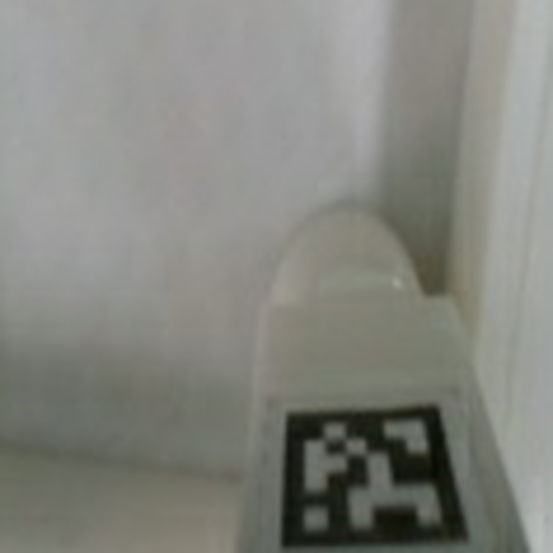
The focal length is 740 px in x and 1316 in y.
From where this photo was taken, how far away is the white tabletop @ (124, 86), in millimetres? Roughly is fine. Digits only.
144
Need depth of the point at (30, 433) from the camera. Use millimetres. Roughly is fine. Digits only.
155
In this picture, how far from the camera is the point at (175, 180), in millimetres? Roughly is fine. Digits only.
147
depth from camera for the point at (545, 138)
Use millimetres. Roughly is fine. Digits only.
121
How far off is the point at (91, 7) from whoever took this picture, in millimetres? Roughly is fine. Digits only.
142
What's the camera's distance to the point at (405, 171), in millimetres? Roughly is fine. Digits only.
148
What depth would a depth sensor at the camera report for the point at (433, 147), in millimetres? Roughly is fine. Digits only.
147
